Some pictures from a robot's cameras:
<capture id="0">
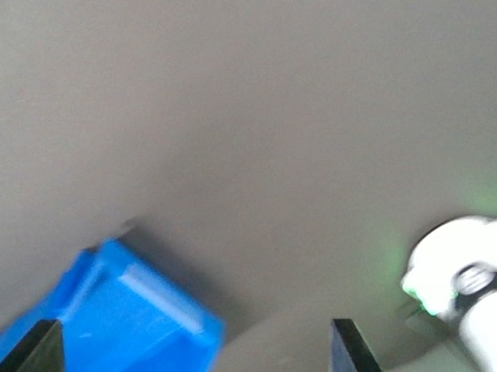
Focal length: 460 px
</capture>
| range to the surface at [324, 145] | 25.9 in |
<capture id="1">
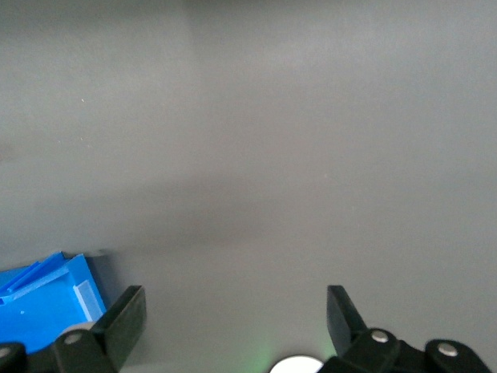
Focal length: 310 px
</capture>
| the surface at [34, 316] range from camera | 27.4 in |
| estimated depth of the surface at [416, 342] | 27.4 in |
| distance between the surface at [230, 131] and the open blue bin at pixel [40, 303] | 22.5 in |
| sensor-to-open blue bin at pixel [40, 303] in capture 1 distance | 26.9 in |
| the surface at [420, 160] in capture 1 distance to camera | 22.2 in |
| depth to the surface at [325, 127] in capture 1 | 21.7 in |
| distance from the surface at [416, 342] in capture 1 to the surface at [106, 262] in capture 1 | 28.0 in |
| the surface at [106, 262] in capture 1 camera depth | 25.6 in |
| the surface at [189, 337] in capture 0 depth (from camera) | 30.6 in |
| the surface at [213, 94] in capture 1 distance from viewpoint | 21.2 in |
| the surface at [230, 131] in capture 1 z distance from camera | 21.9 in |
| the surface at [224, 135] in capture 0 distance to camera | 24.9 in |
